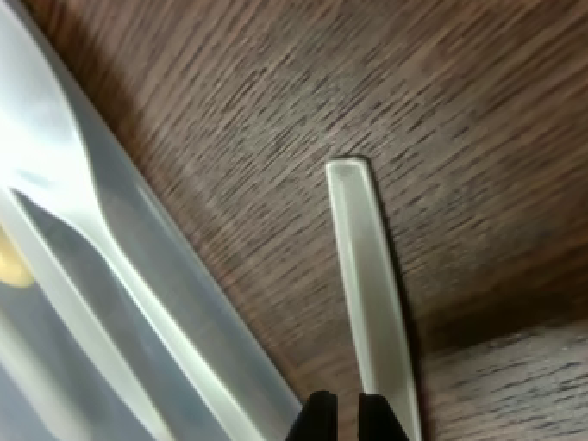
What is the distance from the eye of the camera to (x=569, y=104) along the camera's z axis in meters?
0.07

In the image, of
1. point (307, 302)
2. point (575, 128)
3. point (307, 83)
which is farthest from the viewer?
point (307, 302)

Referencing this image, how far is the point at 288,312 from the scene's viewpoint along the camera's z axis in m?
0.12

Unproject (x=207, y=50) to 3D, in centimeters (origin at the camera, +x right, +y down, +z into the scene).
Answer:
(-1.5, -3.0, 9.8)

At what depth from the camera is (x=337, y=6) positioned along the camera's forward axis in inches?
3.15

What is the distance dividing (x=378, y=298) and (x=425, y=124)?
34 millimetres

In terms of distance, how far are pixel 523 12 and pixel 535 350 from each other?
5.1 centimetres

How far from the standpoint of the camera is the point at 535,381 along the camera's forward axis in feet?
0.29

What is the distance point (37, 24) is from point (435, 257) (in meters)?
0.10

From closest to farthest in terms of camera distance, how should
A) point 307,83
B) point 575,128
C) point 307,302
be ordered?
1. point 575,128
2. point 307,83
3. point 307,302

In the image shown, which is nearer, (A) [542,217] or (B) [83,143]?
(A) [542,217]

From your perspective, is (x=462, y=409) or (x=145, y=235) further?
(x=145, y=235)

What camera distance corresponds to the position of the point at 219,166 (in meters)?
0.11

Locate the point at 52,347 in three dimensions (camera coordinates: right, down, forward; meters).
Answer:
(-0.069, 0.037, 0.169)

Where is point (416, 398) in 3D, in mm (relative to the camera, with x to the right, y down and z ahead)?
(24, 34, 105)

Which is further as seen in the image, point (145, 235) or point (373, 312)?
point (145, 235)

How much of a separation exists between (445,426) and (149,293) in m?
0.07

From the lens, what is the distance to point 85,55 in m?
0.12

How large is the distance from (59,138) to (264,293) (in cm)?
5.2

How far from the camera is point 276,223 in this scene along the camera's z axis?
107mm

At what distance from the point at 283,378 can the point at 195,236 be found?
37mm

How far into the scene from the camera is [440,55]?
0.07 metres

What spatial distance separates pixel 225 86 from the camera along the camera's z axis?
10.0 cm
